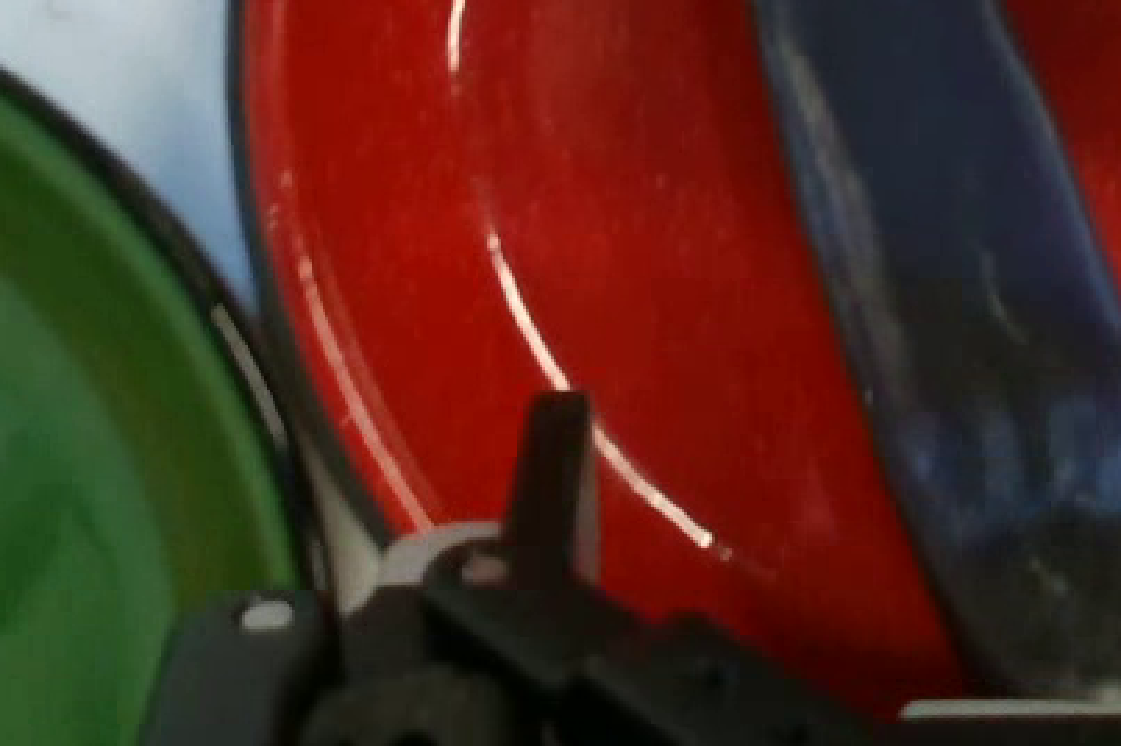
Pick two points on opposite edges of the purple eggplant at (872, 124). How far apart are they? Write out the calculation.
Real size: about 3.5 cm
Endpoints: (783, 155), (1028, 70)
Apparent size = sqrt((1028 - 783)^2 + (155 - 70)^2) = 259 px
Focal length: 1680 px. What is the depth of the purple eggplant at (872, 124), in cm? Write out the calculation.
Depth = focal length * real size / apparent size = 1680 * 3.5 / 259 = 22.7 cm
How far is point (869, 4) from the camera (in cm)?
23.2
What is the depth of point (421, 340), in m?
0.247
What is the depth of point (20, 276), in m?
0.256
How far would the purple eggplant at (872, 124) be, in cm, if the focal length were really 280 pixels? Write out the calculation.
Depth = focal length * real size / apparent size = 280 * 3.5 / 259 = 3.8 cm
